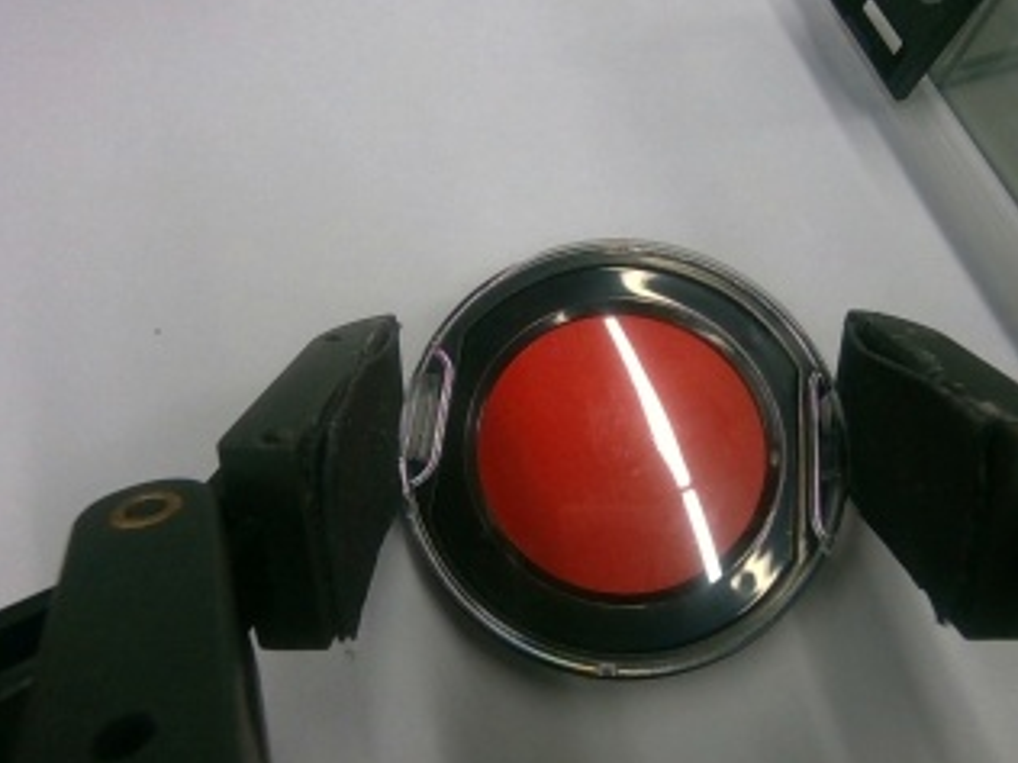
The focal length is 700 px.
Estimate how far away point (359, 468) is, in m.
0.076
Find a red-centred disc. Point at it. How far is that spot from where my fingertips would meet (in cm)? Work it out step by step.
Where the fingertips would meet: at (624, 420), depth ≈ 11.2 cm
Red-centred disc: at (623, 458), depth ≈ 9.6 cm
Forward = object depth − fingertip depth = 9.6 − 11.2 = -1.6 cm
Right of the fingertips ≈ -0.1 cm
Down from the fingertips ≈ 0.4 cm
Total distance = √(forward² + right² + down²) = √((-1.6)² + (-0.1)² + 0.4²) = 1.7 cm
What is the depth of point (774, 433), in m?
0.093
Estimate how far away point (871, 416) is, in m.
0.086
